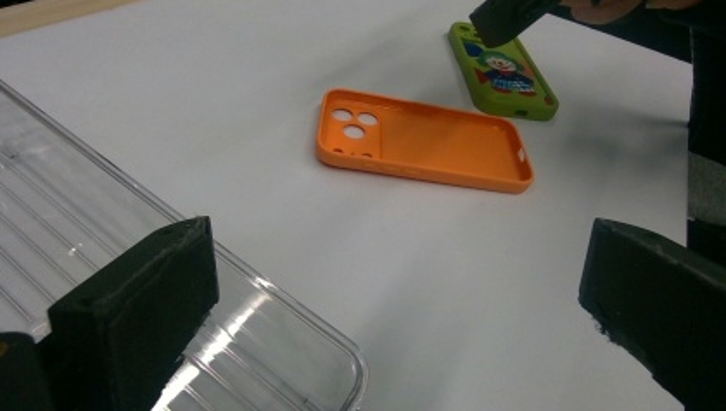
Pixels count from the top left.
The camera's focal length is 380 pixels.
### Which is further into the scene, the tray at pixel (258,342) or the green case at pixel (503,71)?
The green case.

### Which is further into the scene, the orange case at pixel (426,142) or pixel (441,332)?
The orange case at pixel (426,142).

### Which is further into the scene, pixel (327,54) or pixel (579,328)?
Pixel (327,54).

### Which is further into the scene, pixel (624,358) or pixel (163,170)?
Pixel (163,170).

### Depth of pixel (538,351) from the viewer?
191 millimeters.

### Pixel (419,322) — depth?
192 millimeters.

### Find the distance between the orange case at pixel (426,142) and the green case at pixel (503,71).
137 millimeters.

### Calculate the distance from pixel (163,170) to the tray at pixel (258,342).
127 millimeters.

